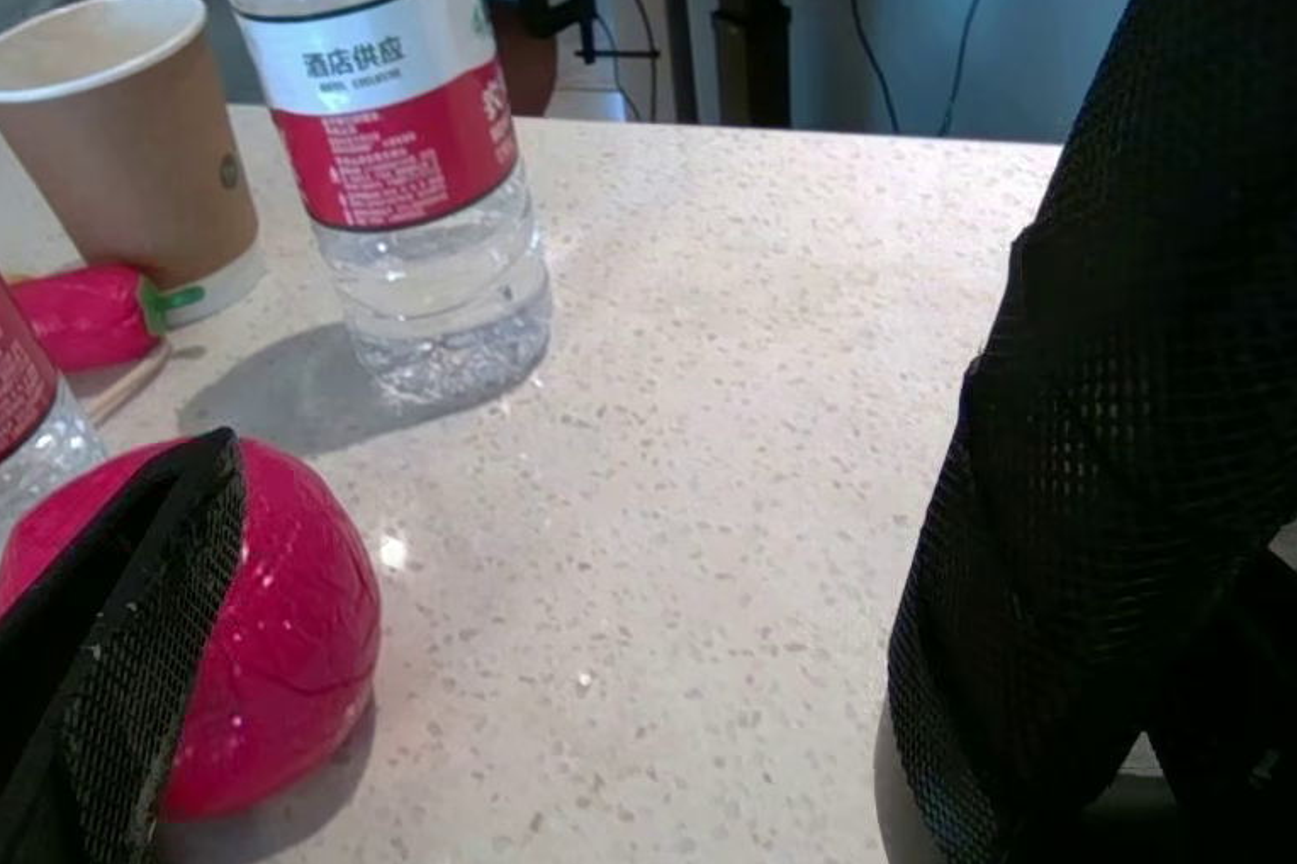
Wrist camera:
(1) What is the direct line distance between the red ball and the tan paper cup?
Solution: 219 millimeters
(2) Test: the tan paper cup width greater than 40 millimeters? (Y/N)
Solution: Y
(3) Out of the red ball and the tan paper cup, which one is the farther away?
Solution: The tan paper cup
